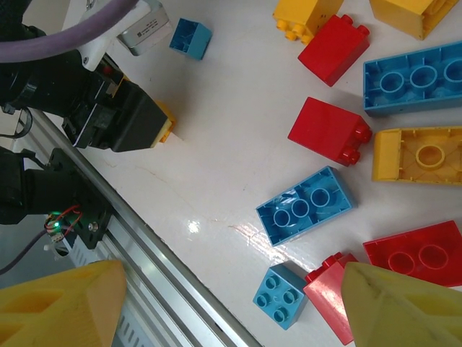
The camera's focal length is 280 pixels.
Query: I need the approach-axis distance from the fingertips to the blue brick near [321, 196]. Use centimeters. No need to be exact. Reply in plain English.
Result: The forward distance from the fingertips along the approach axis to the blue brick near [321, 196] is 10 centimeters.
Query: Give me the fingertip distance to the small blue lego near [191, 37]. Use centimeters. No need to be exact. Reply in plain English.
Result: The gap between the jaw tips and the small blue lego near [191, 37] is about 27 centimeters.
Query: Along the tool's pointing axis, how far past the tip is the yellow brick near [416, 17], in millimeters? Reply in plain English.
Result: The along-axis distance from the fingertips to the yellow brick near [416, 17] works out to 119 millimeters.
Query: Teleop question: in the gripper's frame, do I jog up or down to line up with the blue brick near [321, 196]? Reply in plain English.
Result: For pointing at the blue brick near [321, 196], the required vertical shift in the end effector's frame is down.
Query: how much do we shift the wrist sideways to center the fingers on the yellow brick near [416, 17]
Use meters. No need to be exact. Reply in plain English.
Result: Measured sideways from the fingers, the position of the yellow brick near [416, 17] is 0.11 meters to the right.
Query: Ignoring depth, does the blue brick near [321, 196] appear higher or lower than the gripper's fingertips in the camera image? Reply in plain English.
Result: In the camera image, the blue brick near [321, 196] appears higher than the gripper's fingertips.
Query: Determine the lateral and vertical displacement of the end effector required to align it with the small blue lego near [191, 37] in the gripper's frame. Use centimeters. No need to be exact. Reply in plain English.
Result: To line the gripper up with the small blue lego near [191, 37] in its own frame, it should move 4 centimeters to the left and 7 centimeters up.
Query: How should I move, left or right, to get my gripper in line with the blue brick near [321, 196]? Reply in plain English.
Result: The blue brick near [321, 196] is positioned to the gripper's right.
